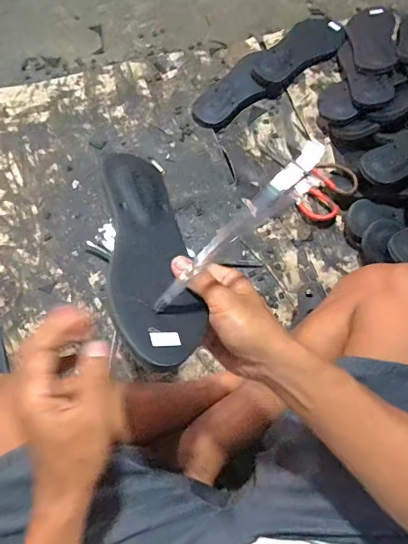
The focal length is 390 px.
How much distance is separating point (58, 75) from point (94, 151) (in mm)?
186

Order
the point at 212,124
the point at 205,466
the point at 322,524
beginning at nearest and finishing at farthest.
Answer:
the point at 322,524
the point at 205,466
the point at 212,124

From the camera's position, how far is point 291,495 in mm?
430

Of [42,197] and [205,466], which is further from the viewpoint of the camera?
[42,197]

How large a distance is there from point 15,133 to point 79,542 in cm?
68.4

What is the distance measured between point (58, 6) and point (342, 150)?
668 mm

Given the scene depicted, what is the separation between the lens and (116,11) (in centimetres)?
83.4

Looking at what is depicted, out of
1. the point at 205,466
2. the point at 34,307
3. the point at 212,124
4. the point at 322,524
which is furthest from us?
the point at 212,124

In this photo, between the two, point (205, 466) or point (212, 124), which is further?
point (212, 124)

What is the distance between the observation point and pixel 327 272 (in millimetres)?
692

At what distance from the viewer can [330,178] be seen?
706mm

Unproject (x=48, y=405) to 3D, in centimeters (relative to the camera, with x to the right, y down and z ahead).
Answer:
(-11.9, 10.2, 30.1)

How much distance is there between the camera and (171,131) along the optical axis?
75.1 centimetres

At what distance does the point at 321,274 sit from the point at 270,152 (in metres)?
0.252

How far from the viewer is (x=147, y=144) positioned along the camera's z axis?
744 mm

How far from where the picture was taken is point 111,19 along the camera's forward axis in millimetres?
826

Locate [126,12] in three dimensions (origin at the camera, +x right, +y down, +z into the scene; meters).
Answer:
(-0.163, -0.549, 0.832)

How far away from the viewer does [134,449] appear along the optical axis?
451mm

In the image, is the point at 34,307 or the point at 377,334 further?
the point at 34,307

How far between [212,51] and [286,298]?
0.526 meters

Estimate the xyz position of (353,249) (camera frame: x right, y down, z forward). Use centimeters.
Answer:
(26.6, -4.1, 69.7)

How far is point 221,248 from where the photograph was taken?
68.4 centimetres

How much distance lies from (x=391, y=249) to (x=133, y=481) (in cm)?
52.4
